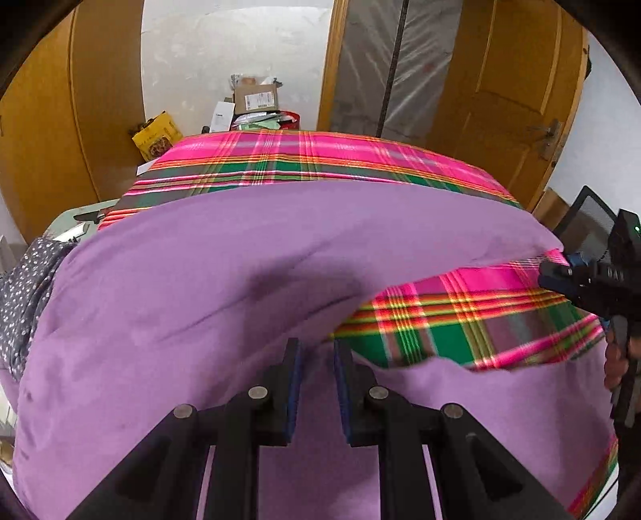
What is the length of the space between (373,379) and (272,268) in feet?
0.372

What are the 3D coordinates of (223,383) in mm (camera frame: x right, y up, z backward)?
(-53, -59, -123)

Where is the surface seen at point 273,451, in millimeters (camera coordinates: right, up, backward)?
(-23, -90, -105)

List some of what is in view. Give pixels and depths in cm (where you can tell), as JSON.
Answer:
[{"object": "folded dark floral garment", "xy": [24, 288]}, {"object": "large purple garment", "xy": [201, 280], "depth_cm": 16.4}, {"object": "wooden wardrobe", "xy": [59, 120]}, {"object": "wooden door", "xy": [513, 99]}]

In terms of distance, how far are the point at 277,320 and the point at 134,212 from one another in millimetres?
231

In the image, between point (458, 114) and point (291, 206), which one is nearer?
point (291, 206)

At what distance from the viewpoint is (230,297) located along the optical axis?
0.517 ft

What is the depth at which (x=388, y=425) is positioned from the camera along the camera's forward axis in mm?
61

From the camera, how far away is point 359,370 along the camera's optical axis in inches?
3.67

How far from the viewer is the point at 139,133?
772 mm

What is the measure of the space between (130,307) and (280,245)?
5.08 inches

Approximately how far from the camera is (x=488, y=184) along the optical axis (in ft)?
1.433

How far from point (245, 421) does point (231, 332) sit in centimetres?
8.8

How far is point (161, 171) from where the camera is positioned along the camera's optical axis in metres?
0.292

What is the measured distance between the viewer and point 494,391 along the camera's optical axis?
124 millimetres

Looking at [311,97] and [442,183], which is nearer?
[442,183]

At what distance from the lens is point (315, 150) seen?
37.3cm

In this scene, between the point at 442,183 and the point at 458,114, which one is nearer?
the point at 442,183
